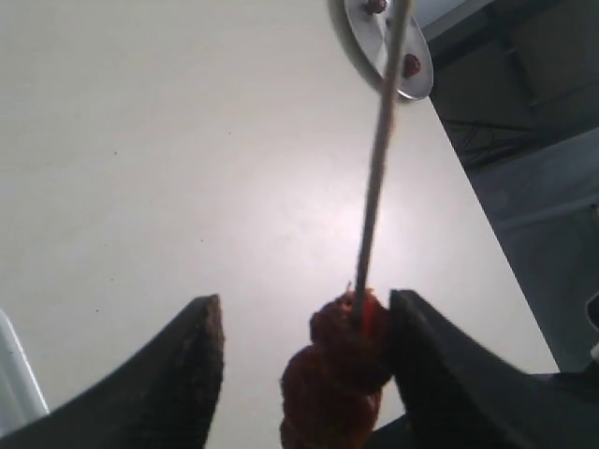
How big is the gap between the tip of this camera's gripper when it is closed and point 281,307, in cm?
26.7

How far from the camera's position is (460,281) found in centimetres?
60.0

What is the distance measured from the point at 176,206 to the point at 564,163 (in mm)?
1982

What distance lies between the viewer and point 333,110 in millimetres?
525

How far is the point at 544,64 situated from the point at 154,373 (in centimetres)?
367.3

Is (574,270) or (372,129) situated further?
(574,270)

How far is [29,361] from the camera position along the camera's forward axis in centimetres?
24.6

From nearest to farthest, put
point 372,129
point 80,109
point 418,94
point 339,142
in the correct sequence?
point 80,109
point 339,142
point 372,129
point 418,94

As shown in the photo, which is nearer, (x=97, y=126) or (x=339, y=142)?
(x=97, y=126)

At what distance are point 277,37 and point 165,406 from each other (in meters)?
0.469

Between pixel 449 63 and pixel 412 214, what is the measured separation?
1927 mm

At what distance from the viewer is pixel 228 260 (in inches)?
14.12

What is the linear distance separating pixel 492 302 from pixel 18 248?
1.905 feet

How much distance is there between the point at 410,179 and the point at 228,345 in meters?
0.351

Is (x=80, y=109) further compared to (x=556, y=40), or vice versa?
(x=556, y=40)

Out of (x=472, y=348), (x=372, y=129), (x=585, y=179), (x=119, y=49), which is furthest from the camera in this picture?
(x=585, y=179)

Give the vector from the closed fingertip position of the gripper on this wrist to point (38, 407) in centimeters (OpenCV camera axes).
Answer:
(-13.5, 7.3, 11.9)

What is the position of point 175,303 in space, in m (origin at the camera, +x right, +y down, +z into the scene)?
(-0.084, 0.069, 0.317)

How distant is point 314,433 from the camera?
0.111 metres

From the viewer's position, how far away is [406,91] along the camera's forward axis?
2.134 ft

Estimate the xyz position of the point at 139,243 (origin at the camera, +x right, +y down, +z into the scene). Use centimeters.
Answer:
(-10.7, 2.7, 31.3)

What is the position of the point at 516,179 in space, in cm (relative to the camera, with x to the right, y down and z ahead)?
(96.6, -10.8, 205.6)

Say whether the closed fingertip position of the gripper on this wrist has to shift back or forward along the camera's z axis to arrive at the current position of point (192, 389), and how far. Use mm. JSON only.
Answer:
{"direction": "back", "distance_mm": 27}

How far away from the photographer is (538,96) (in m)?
3.260

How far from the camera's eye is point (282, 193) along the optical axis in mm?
423

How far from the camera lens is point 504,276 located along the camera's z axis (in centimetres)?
69.4

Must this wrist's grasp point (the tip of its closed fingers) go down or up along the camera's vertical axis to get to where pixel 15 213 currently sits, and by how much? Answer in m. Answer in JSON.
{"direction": "up", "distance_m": 0.026}
